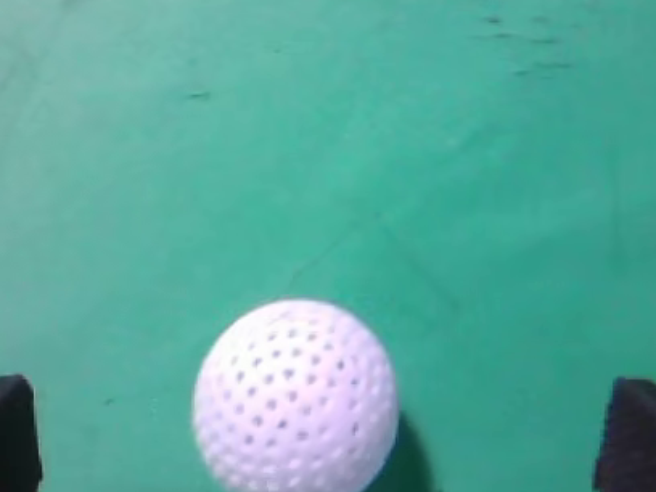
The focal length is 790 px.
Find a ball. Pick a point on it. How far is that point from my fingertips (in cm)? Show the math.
Where the fingertips would meet: at (323, 437), depth ≈ 12.0 cm
Ball: at (296, 396), depth ≈ 13.9 cm
Ahead = object depth − fingertip depth = 13.9 − 12.0 = 1.9 cm
Right of the fingertips ≈ -0.4 cm
Down from the fingertips ≈ -0.2 cm
Total distance = √(ahead² + right² + down²) = √(1.9² + (-0.4)² + (-0.2)²) = 2.0 cm
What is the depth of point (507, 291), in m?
0.182
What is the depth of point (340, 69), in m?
0.195
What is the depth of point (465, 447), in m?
0.174
